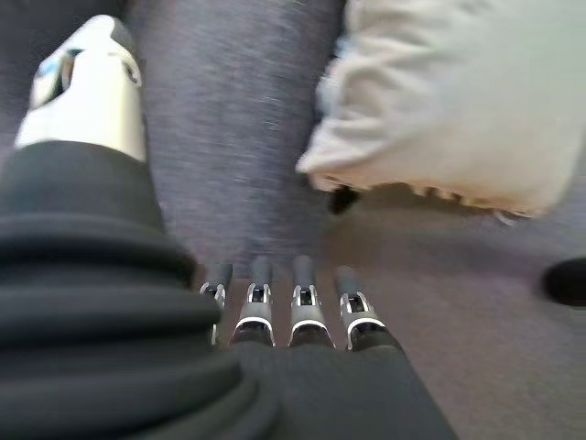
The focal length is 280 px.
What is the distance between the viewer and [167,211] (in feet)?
1.401

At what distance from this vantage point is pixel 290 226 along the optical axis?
13.23 inches

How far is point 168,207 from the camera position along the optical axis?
423mm

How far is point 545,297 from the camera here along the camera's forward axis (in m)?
0.419

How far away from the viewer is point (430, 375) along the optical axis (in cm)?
50.1

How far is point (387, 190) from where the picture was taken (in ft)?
1.862

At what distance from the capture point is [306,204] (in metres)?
0.344

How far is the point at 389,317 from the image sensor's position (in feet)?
1.826

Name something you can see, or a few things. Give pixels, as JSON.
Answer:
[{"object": "cushion", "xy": [458, 101]}]
